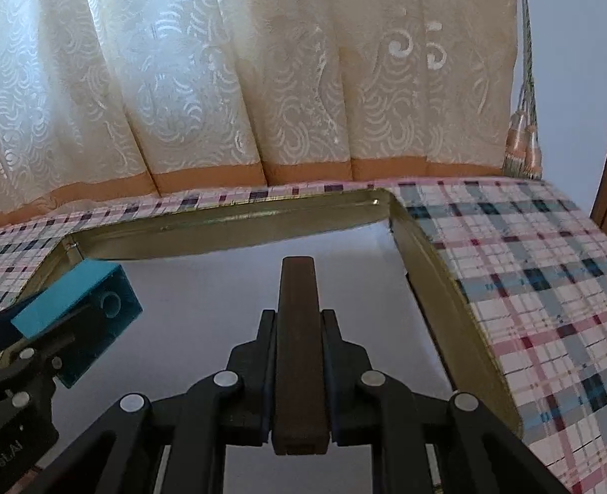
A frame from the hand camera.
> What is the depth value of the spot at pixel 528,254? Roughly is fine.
22 centimeters
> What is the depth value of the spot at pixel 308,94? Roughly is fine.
29 centimeters
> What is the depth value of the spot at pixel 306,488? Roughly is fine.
11 centimeters
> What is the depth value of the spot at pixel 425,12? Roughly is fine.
22 centimeters
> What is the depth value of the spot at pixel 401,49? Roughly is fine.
24 centimeters
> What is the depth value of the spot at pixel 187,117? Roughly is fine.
30 centimeters
